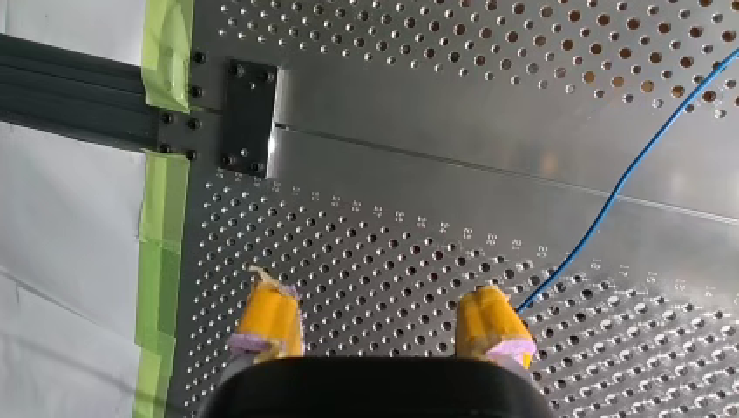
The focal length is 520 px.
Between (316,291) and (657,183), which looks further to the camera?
(316,291)

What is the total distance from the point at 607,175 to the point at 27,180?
23.18 inches

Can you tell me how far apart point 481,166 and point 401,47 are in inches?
4.53

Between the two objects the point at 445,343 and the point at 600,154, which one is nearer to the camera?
the point at 600,154

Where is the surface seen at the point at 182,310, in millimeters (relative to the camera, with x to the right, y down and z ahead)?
(-196, 90, 544)

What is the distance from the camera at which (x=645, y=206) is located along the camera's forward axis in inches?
15.25

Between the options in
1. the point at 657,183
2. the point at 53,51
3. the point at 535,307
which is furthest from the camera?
the point at 53,51

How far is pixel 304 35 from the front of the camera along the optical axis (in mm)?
445

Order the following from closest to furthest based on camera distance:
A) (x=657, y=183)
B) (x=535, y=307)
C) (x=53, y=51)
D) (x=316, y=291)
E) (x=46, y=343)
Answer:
1. (x=657, y=183)
2. (x=535, y=307)
3. (x=316, y=291)
4. (x=53, y=51)
5. (x=46, y=343)

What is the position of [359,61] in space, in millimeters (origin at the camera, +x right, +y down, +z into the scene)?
(-10, -134, 435)

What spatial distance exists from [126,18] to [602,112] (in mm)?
432

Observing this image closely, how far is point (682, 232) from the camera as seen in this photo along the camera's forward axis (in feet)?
1.257

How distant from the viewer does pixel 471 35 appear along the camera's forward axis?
0.403m

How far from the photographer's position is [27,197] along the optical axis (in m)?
0.588

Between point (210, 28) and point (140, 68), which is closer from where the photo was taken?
point (210, 28)

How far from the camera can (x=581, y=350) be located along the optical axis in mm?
423

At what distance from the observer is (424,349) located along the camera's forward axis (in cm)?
46.6

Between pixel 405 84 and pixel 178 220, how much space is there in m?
0.264

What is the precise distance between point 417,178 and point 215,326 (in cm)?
26.2

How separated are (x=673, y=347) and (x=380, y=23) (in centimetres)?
33.9

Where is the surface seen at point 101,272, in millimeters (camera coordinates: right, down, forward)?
(-293, 53, 573)

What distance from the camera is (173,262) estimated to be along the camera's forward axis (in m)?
0.536

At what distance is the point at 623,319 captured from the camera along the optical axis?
1.339 feet
